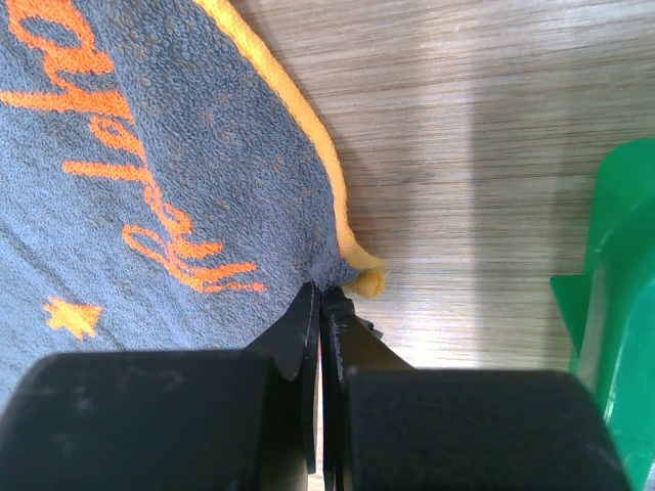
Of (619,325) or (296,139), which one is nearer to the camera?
(619,325)

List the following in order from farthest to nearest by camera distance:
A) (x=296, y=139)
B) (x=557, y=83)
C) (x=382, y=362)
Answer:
(x=296, y=139) → (x=557, y=83) → (x=382, y=362)

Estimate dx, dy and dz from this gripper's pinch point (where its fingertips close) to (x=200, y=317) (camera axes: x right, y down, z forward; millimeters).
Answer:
(-52, 13, 22)

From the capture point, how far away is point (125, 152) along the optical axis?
0.139 m

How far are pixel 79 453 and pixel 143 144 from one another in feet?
0.407

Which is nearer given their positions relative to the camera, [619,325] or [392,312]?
[619,325]

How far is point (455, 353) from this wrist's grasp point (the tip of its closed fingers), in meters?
0.057

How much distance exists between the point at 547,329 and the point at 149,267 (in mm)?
154

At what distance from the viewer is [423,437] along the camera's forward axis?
3.0cm

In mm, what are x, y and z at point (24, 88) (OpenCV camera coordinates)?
(-103, -53, 133)

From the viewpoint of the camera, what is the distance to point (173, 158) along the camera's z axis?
0.439 ft

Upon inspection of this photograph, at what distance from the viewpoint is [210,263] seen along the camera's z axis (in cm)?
15.4

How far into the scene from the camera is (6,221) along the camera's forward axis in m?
0.168

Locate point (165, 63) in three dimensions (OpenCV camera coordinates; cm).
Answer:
(-4.9, -5.4, 11.8)

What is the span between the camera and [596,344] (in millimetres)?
70

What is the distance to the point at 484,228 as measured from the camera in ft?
0.407

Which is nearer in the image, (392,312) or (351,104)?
(351,104)

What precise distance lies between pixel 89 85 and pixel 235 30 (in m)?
0.056

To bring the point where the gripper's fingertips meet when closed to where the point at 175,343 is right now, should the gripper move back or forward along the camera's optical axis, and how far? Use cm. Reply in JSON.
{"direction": "forward", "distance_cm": 3.5}

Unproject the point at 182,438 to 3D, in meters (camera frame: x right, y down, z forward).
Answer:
(-0.011, 0.015, 0.030)

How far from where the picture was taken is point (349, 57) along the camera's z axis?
0.352 ft

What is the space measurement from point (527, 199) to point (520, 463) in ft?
0.335

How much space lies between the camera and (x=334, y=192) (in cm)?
12.6

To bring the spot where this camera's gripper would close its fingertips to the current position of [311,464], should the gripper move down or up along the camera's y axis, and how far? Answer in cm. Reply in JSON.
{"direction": "down", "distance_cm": 2.5}

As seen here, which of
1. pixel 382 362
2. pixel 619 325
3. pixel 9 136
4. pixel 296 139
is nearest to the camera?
pixel 382 362

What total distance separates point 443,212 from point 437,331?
50 mm

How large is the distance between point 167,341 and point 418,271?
12.1cm
